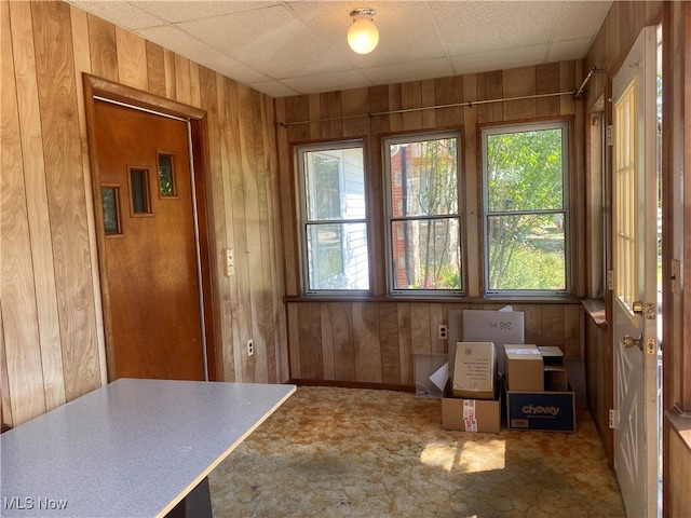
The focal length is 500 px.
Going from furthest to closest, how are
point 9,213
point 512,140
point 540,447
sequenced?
point 512,140
point 540,447
point 9,213

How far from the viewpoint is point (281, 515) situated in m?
2.46

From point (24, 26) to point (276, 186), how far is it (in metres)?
2.35

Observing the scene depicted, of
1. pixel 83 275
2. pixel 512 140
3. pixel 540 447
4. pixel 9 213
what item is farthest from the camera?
pixel 512 140

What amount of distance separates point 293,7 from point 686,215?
193 centimetres

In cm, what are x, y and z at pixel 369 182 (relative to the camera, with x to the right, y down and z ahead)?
(20, -62, 405)

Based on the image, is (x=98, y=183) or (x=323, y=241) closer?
(x=98, y=183)

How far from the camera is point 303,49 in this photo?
3051mm

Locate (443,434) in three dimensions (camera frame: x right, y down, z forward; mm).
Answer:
(635, 1140, 3248)

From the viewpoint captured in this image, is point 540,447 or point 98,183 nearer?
point 98,183

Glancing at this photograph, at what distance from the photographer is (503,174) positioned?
12.4 feet

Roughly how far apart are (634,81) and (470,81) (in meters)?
1.92

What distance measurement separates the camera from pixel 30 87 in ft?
6.80

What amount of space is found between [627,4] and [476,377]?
7.31 ft

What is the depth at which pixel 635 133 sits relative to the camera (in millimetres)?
1982

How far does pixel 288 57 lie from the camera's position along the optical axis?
10.5 feet

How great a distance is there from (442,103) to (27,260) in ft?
9.72

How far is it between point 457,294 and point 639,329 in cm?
204

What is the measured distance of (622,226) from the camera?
232cm

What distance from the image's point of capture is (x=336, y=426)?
11.4ft

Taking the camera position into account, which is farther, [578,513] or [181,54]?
[181,54]

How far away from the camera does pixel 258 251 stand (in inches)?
155

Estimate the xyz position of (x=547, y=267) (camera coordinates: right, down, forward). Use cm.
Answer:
(151, 6, 374)
